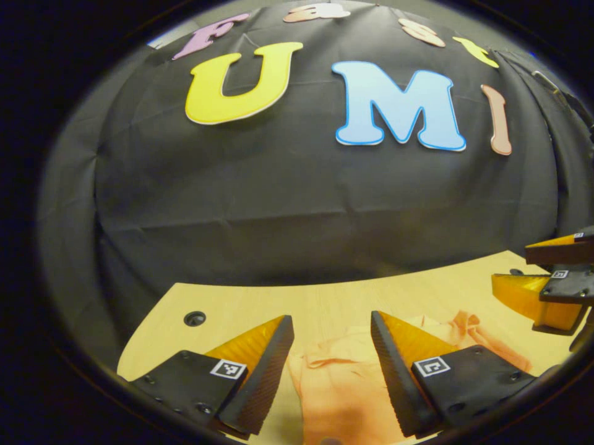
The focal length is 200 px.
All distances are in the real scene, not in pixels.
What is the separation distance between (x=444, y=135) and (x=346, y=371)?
63.1 centimetres

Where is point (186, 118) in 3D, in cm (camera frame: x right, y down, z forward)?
(-32.7, -32.5, 42.0)

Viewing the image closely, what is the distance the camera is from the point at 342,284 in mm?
443

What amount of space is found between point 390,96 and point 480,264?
1.993ft

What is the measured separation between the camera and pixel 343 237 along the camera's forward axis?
48.1 cm

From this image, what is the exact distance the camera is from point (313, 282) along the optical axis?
1.709ft

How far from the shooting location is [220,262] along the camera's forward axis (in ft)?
1.72

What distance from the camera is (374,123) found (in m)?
0.40

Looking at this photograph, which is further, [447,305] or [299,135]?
[299,135]

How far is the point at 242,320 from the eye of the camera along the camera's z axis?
1.150 ft

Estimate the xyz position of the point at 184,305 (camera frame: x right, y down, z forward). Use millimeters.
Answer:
(-291, 224, 397)

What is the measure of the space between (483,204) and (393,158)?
0.35 meters

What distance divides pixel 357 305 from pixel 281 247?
0.806 feet

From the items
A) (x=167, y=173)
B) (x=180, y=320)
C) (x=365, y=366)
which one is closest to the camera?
(x=365, y=366)

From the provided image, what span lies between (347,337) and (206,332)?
27.4 cm

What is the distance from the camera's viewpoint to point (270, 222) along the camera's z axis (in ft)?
1.59

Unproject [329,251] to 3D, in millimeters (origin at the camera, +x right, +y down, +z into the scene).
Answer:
(82, 85, 494)

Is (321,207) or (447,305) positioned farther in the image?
(321,207)

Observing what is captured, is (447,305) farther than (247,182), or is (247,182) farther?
(247,182)

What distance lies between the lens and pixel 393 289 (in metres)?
0.39

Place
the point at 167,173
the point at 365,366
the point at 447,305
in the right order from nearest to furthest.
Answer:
the point at 365,366, the point at 447,305, the point at 167,173

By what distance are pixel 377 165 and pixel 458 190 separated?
0.26m

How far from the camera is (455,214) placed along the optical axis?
42.5 centimetres
